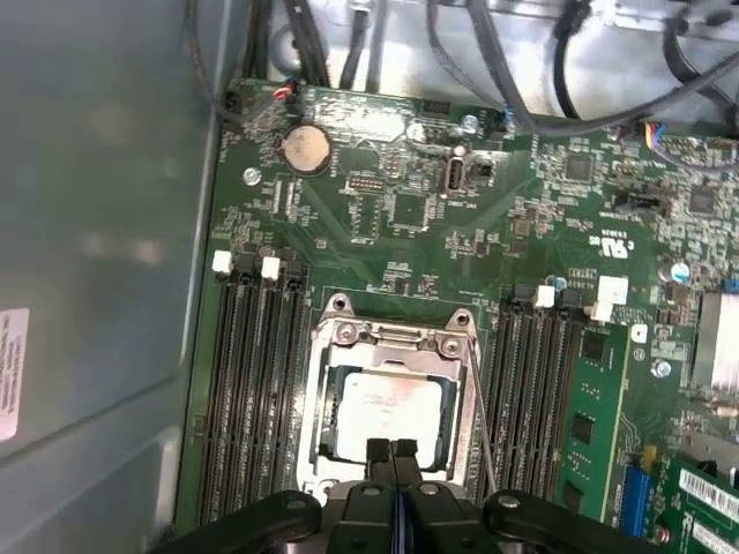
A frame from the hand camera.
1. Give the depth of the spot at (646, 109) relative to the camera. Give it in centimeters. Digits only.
19.5
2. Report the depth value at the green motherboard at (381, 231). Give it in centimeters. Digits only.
20.6
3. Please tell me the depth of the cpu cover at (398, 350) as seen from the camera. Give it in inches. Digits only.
7.9
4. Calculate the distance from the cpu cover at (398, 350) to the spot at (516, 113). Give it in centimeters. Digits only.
10.8
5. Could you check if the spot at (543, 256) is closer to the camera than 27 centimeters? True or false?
True
